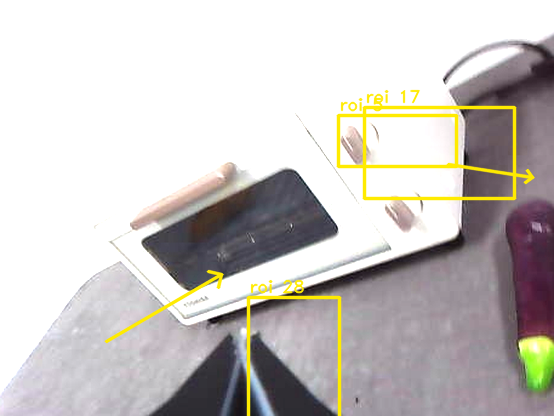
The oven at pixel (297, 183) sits 0.374 m from the gripper's fingertips.
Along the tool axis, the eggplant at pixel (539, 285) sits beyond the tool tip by 0.225 m.
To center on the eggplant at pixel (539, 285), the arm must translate right.
